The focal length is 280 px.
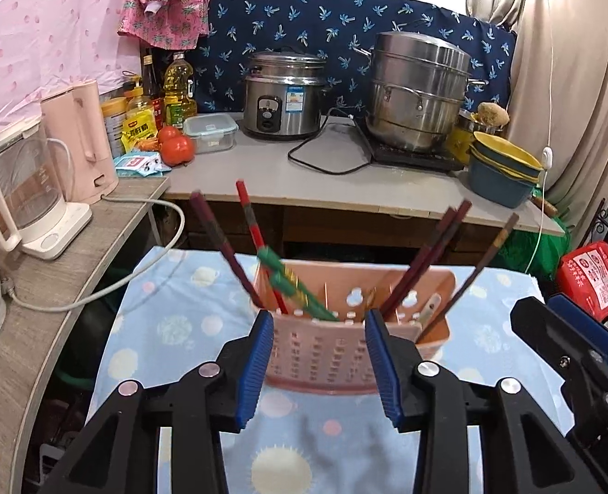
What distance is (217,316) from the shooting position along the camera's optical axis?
37.0 cm

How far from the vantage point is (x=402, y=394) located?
0.069m

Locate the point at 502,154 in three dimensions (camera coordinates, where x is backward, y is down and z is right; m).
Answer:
(-0.536, -0.223, 0.476)

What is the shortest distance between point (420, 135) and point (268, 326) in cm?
71.9

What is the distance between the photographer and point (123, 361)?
0.972 ft

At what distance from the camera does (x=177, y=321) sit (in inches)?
14.00

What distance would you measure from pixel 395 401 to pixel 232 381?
0.158ft

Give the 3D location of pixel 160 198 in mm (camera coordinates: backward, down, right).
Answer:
(-557, -104, -315)

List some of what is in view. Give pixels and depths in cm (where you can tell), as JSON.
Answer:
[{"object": "rice cooker", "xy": [283, 99], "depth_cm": 69.6}, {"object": "steel steamer pot", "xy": [419, 95], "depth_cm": 58.0}, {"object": "pink perforated utensil basket", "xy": [318, 357], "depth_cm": 24.7}, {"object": "red bag", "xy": [594, 274]}, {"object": "grey counter", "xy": [318, 182], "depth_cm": 61.3}, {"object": "blue dotted cloth", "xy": [281, 459], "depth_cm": 23.2}]

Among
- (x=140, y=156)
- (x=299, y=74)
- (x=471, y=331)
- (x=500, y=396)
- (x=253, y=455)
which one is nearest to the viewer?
(x=500, y=396)

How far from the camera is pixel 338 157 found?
2.403 ft

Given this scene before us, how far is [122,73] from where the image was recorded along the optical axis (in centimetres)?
67.9

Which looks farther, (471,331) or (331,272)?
(471,331)

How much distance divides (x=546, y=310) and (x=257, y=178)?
1.937ft

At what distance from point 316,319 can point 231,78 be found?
3.440 feet

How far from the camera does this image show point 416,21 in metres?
0.711

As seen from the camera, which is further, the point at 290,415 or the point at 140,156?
the point at 140,156

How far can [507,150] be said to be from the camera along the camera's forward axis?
666 mm
